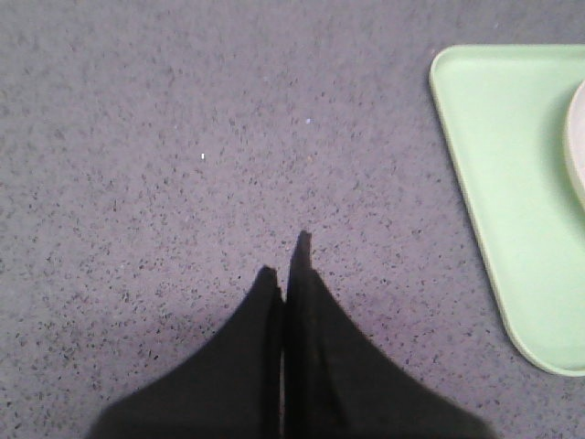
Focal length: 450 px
what is distance of the spot at column 170, row 301 to the camera
Measure in centimeters. Digits only.
Answer: 28
Can you see whether the spot at column 337, row 22 or the spot at column 435, row 350 is farther from the camera?
Answer: spot at column 337, row 22
Which is closer: the spot at column 293, row 408, the spot at column 566, row 192?
Answer: spot at column 293, row 408
need distance the spot at column 293, row 408 to the spot at column 337, row 22
Measure in centimeters. Digits only.
Answer: 39
depth from camera for the spot at column 173, row 216
Measure in centimeters. Digits only.
Answer: 31
